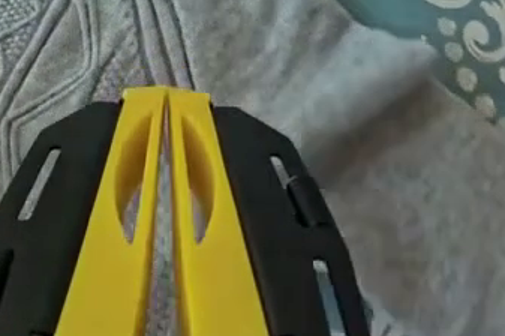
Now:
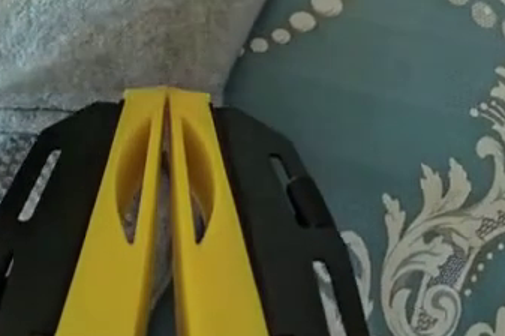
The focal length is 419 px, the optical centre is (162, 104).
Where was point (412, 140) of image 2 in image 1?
[411, 257]
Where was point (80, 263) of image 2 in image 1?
on the gripper
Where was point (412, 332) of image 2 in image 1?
out of view
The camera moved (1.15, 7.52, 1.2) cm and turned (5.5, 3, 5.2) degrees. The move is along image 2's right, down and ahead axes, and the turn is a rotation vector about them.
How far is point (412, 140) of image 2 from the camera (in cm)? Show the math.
Same point in image 1: (411, 257)
Lens distortion: too large to triangulate
Depth by eye ≈ 19.0 cm
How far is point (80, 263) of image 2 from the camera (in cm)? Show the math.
Same point in image 1: it moves with the camera, so can't triangulate
Depth by eye ≈ 7.1 cm
